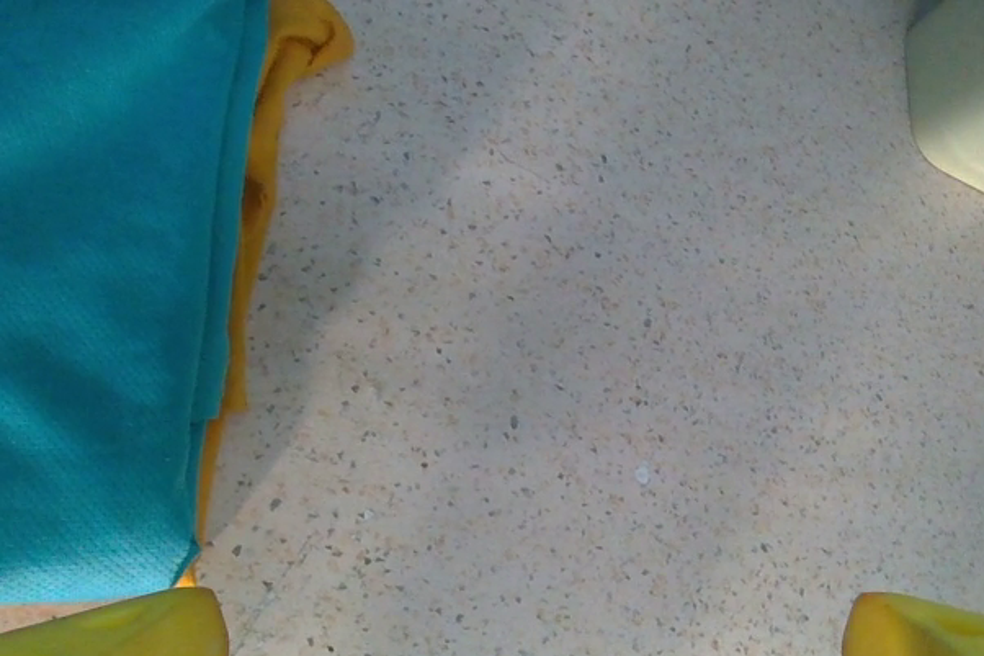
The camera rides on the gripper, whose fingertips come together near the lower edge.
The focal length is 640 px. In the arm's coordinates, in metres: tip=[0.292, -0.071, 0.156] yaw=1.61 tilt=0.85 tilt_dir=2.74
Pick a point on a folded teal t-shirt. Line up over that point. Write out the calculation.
Folded teal t-shirt: pixel (98, 278)
Where the gripper would land: (353, 591)
Error right in the picture ≈ -0.077 m
Error up in the picture ≈ 0.074 m
Picture right, in the arm's axes = (cos(yaw), sin(yaw)) = (cos(1.61), sin(1.61)) = (-0.039, 0.999)
Picture up, in the arm's axes = (-sin(yaw), cos(yaw)) = (-0.999, -0.039)
Move = error right × picture right + error up × picture up = -0.077 × (-0.039, 0.999) + 0.074 × (-0.999, -0.039) = (-0.071, -0.080) m
Goal = tip + move = (0.292, -0.071) + (-0.071, -0.080) = (0.221, -0.151) m
Distance to move = √((-0.071)² + (-0.080)²) = 0.107 m
Lined up before moving (within 0.02 m)? 0.107 ≥ 0.02, so no
